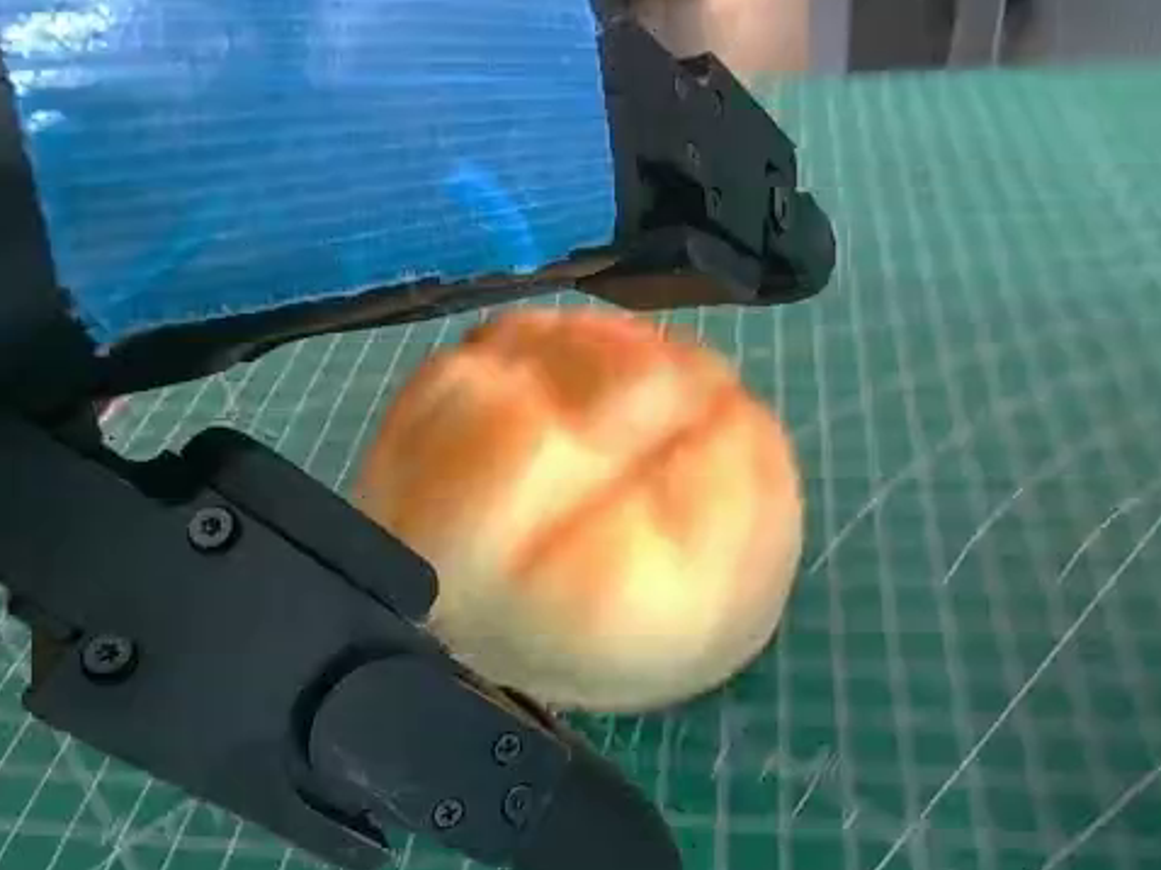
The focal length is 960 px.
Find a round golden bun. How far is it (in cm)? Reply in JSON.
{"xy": [586, 506], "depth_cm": 14.3}
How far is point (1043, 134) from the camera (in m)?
0.304
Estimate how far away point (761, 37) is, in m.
2.040
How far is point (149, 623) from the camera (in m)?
0.075
